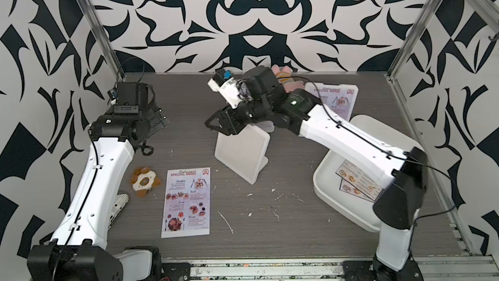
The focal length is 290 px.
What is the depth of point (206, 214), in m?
0.865
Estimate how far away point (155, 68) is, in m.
1.261
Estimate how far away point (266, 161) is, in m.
0.961
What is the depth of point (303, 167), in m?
0.961
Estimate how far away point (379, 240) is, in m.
0.622
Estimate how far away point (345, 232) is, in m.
0.834
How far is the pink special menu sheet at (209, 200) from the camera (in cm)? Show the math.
Actual size ≈ 20.6 cm
Edges: (209, 166), (209, 234)
Size in pixels = 234 − 166 = 68 px
Depth = focal length × actual size / size in pixels = 290 × 20.6 / 68 = 87.9 cm
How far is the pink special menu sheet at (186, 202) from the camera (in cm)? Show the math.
Actual size ≈ 14.3 cm
Edges: (163, 202), (210, 202)
Size in pixels = 210 − 163 = 47 px
Depth = focal length × actual size / size in pixels = 290 × 14.3 / 47 = 88.2 cm
